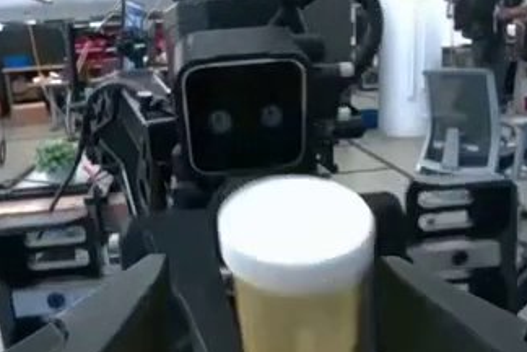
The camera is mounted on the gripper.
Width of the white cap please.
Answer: 1.1 inches
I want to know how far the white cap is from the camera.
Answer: 4.0 inches
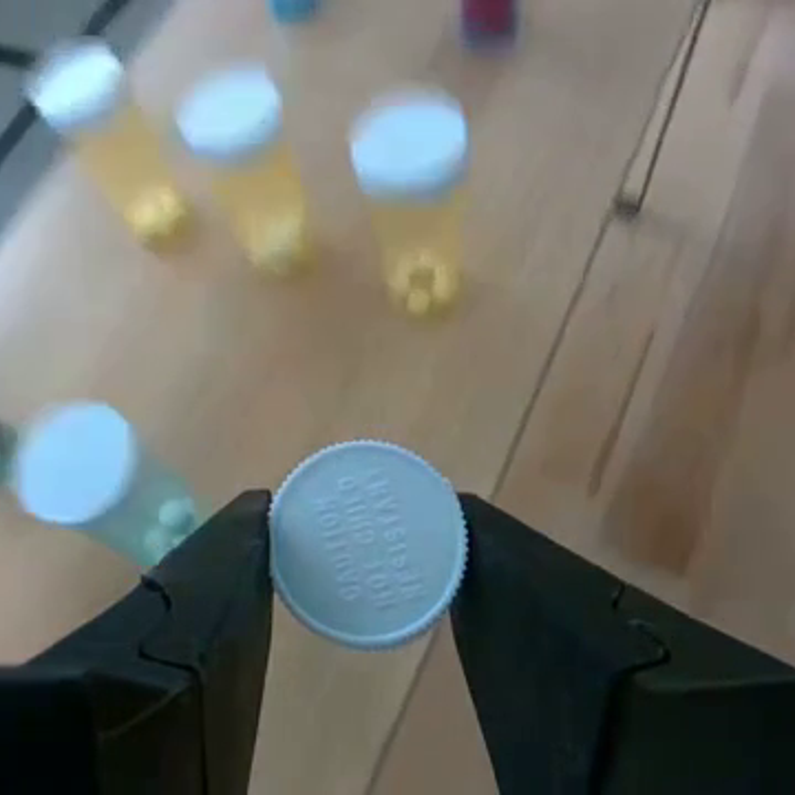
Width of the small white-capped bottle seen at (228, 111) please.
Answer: 0.9 inches
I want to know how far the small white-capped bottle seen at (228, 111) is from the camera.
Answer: 7.0 inches
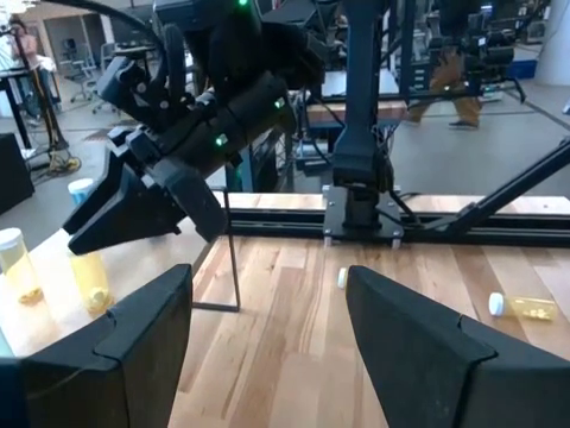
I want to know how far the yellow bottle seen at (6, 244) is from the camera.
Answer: 12.4 inches
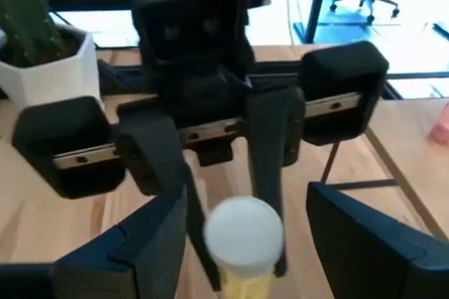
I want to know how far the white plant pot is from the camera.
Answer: 17.2 inches
